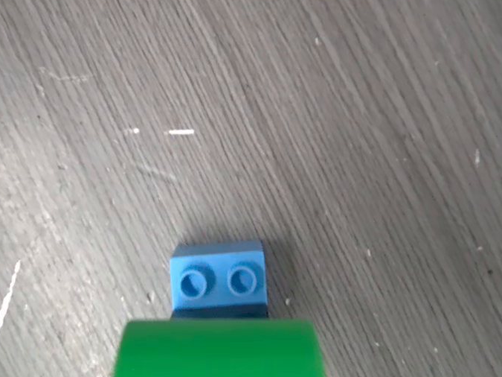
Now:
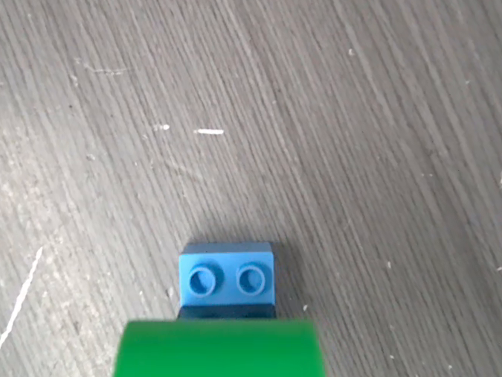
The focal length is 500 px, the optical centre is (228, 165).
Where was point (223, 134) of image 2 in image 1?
[194, 134]
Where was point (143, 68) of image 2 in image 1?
[109, 72]
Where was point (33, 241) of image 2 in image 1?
[11, 254]
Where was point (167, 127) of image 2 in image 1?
[137, 130]
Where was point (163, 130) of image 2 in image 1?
[133, 133]
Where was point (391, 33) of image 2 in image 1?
[357, 19]
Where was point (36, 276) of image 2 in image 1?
[16, 290]
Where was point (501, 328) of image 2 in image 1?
[485, 308]
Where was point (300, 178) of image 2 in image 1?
[275, 172]
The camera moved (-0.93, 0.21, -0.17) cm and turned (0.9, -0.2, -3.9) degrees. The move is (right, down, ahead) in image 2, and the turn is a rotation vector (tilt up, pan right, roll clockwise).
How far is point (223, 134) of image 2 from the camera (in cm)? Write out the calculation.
Same point in image 1: (194, 134)
Lens distortion: small
With the camera's turn undone = (194, 134) rotated by (-0.9, 0.2, 3.9) degrees = (198, 140)
Parallax in x = 198 − 223 = -25 px
Pixels from centre = 198 − 228 = -30 px
Depth = (focal length × move right − pixels from centre × move ahead) ÷ parallax = (500 × (-0.93) − (-30) × (-0.17)) ÷ (-25) = (-465 − 5.1) ÷ (-25) = -470.1 ÷ (-25) = 18.8 cm
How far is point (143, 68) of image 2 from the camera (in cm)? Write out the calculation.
Same point in image 1: (109, 72)
Lens distortion: small, but non-square pixels can throw off triangulation
Estimated depth ≈ 18.4 cm
